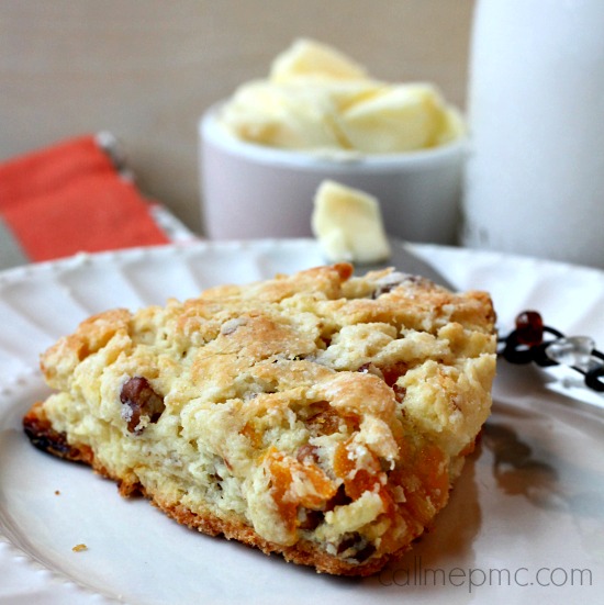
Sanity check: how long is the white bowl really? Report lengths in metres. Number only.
0.08

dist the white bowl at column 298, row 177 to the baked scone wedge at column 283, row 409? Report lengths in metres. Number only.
0.16

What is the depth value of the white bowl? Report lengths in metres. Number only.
0.40

